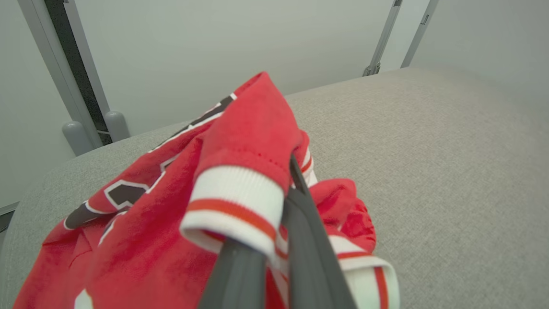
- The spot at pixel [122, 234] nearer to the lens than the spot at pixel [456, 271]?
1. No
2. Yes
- 2. Yes
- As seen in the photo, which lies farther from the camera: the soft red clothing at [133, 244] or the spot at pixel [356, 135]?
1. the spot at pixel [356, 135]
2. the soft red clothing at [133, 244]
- 1. the spot at pixel [356, 135]
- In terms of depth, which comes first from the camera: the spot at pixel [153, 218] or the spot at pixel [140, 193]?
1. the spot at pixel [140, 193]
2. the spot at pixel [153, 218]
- 2. the spot at pixel [153, 218]
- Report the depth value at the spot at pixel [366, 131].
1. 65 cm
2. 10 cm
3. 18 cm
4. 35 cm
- 4. 35 cm
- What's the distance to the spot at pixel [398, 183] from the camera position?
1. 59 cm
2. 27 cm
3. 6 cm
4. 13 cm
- 2. 27 cm
